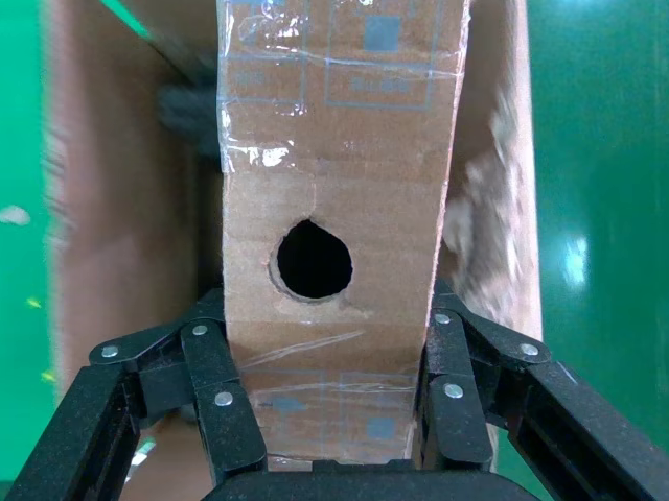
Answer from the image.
- Depth-wise, which is further back, pixel x=651, y=295 or pixel x=4, y=36?
- Pixel x=651, y=295
- How far back is pixel x=644, y=398 relative to pixel x=25, y=160, as seen by the camera?
- 0.071m
- How far does pixel x=619, y=204 lie from the point of view of this shot?
- 0.487m
- distance from camera to pixel x=636, y=230?
- 0.492m
- Let me know the depth of pixel x=601, y=333.
- 0.510m
